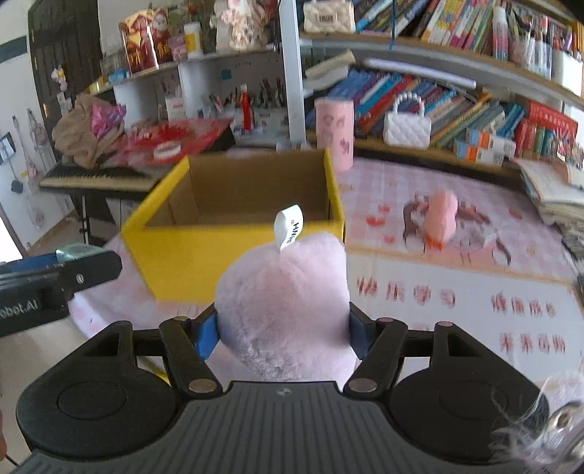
**Question:** Estimate how far the surface at (210, 49) lies from the surface at (431, 102) in the physical scene. (Unit: metres) Round it. Digits only.
**Answer:** 0.70

**Question:** depth from camera for the surface at (289, 205)
(Unit: metres) Round it. Digits only.
**Answer:** 0.46

**Question:** Work out whether the surface at (481, 69) or the surface at (434, 361) is the more distant one.
**Answer:** surface at (481, 69)

**Question:** I want to know how far the surface at (289, 205) is from the surface at (434, 361). (Unit: metres) Round it. Digits only.
**Answer:** 0.41

**Question:** how much further back is the surface at (210, 49) compared to the surface at (383, 178)
(Unit: metres) Round it. Digits only.
**Answer:** 0.14

**Question:** Next, the distance between the surface at (256, 166) and the surface at (383, 178). (Unit: metres) Round it. Digits only.
**Answer:** 0.31

**Question:** From the camera, how far is the surface at (256, 166), in metres? Round it. Digits only.
**Answer:** 0.43

